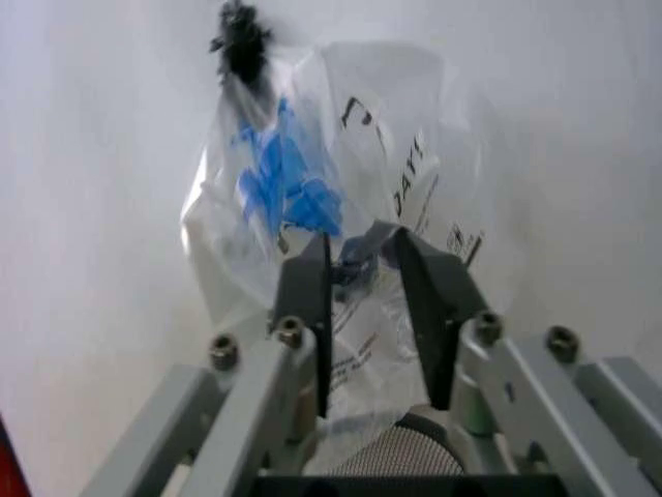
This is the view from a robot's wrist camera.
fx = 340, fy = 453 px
Input: Work out how far the spot at column 153, row 59 is from the spot at column 221, row 119. Use cm. Tell me briefly.
Output: roughly 15.0 cm
Input: Which is the more distant of the spot at column 609, row 143 and the spot at column 130, row 36? Tell me briefly.
Output: The spot at column 130, row 36.
Input: Camera distance of the spot at column 221, row 119 (cm)? Tell me briefly.
Output: 45.3 cm or so.
Input: which one closer to camera, the spot at column 510, row 136 or the spot at column 85, row 383? Tell me briefly.
Output: Looks like the spot at column 510, row 136.
